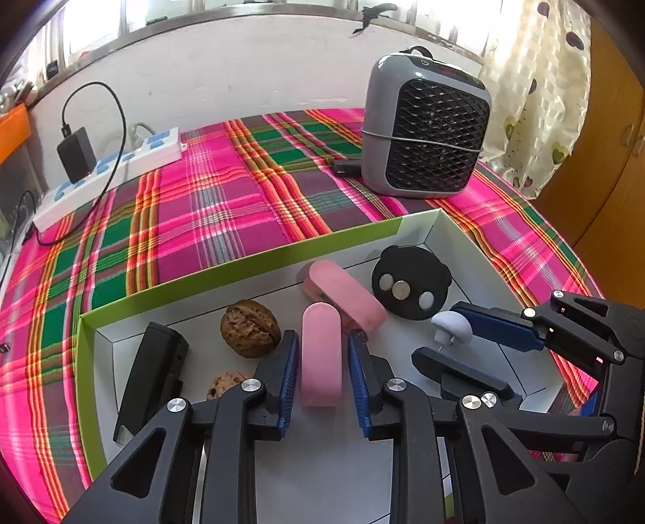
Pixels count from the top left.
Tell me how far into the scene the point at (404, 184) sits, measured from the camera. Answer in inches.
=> I'd estimate 7.6 inches.
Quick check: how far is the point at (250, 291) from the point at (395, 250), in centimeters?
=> approx 8.5 centimeters
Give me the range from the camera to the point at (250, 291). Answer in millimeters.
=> Approximately 135 millimeters.
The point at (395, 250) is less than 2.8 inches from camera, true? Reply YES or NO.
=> NO
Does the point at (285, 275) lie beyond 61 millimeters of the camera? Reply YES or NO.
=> YES
